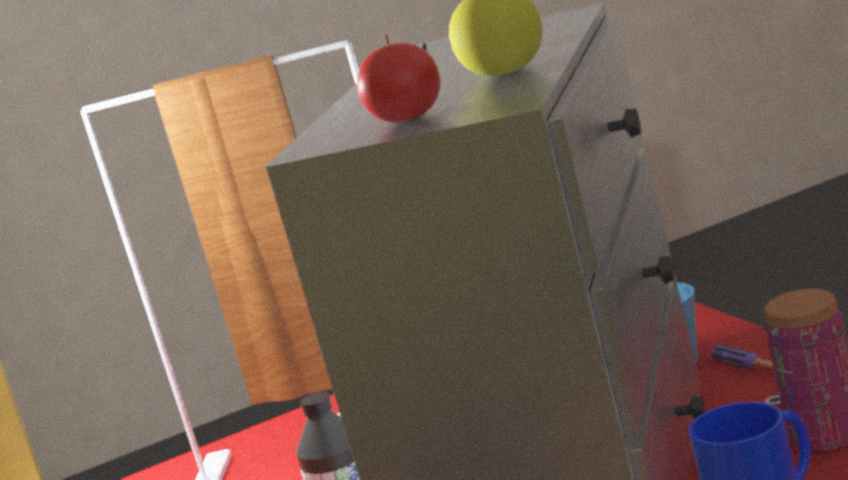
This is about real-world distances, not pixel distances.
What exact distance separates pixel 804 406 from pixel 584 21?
0.437m

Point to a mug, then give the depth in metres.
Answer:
(750, 453), 1.348 metres

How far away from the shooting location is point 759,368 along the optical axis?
5.759 feet

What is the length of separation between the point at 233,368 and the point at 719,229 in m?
1.640

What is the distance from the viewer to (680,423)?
5.022ft

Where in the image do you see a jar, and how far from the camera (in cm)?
(810, 365), 148.8 cm

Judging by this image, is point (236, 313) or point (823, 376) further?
point (236, 313)

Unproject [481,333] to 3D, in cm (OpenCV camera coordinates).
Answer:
(4.8, 7.7, 127.9)

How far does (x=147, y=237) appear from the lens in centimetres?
439.1

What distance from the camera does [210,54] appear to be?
4371mm

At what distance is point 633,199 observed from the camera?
59.07 inches

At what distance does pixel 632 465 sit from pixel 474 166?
0.293 m

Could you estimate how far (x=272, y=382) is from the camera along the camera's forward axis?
178.2 centimetres

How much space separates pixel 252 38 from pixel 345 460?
300.4 cm

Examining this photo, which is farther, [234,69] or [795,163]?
[795,163]

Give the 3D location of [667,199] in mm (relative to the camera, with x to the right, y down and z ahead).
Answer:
(787, -131, 4995)

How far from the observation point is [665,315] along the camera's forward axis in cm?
158.1

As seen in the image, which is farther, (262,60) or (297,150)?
(262,60)

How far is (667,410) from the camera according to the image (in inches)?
57.71
